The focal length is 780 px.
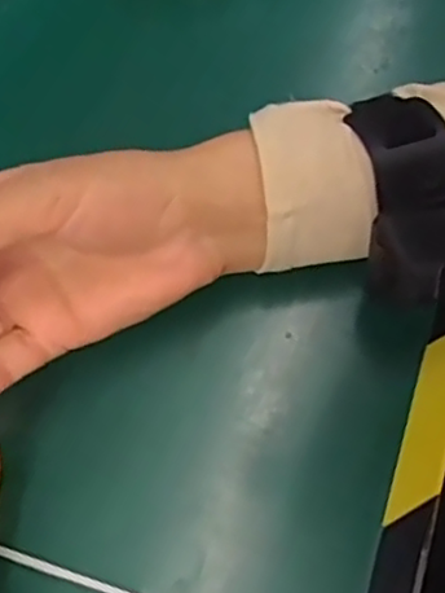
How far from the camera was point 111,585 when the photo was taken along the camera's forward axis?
332 mm

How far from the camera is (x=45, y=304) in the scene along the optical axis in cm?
29.8

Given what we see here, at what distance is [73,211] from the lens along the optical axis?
26.4cm

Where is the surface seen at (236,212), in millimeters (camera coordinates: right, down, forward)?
(5, -32, 292)

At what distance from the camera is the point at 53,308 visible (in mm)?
298

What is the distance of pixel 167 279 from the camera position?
0.293 meters

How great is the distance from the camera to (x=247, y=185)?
0.289 metres

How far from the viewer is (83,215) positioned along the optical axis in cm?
26.5

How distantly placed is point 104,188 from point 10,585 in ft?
0.563

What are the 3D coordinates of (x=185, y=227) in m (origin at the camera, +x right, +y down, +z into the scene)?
(-0.013, -0.026, 0.285)

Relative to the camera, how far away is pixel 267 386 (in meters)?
0.342

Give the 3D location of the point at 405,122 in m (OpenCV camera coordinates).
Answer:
(0.072, -0.068, 0.298)

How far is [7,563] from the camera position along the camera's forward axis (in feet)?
1.101

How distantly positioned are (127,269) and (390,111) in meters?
0.121

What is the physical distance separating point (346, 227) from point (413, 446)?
10.0 cm
